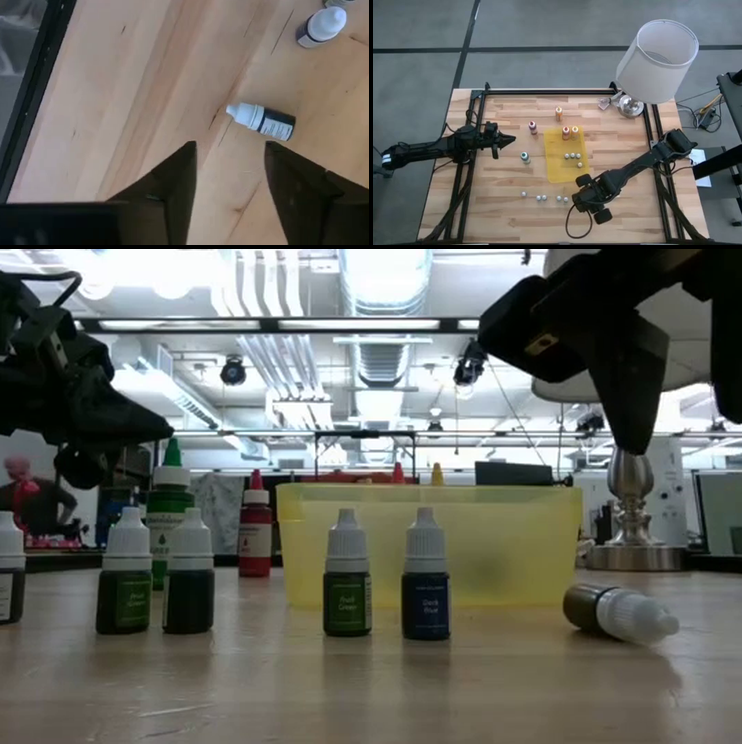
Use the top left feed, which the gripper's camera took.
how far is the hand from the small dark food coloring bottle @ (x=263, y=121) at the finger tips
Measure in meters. The small dark food coloring bottle @ (x=263, y=121) lies roughly 0.058m from the fingertips.
